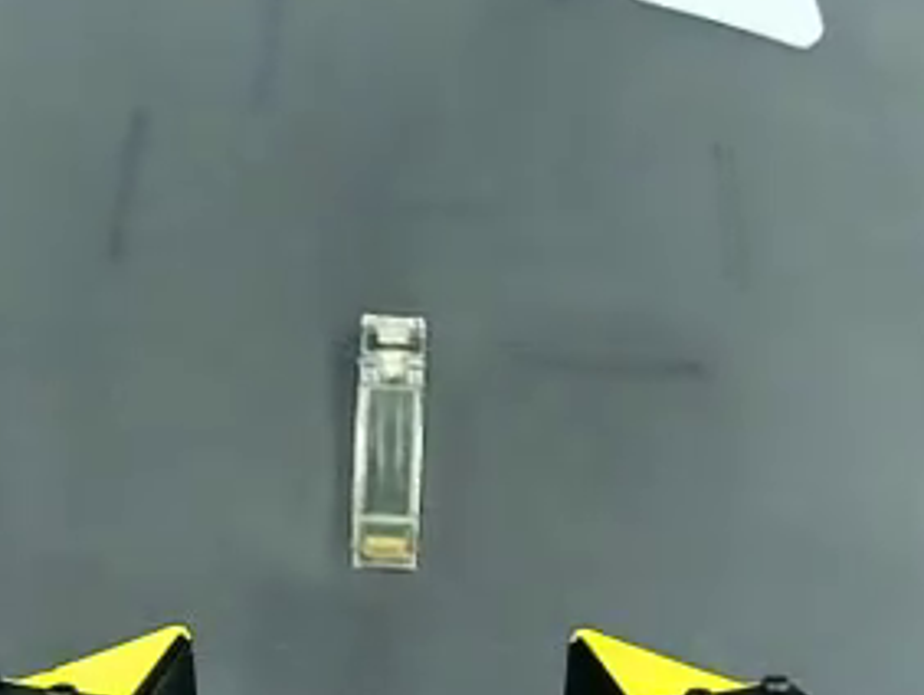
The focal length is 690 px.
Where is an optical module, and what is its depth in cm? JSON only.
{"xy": [385, 444], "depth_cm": 15.8}
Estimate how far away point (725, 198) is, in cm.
17.9
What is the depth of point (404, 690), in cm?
15.2
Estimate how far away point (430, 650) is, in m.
0.15
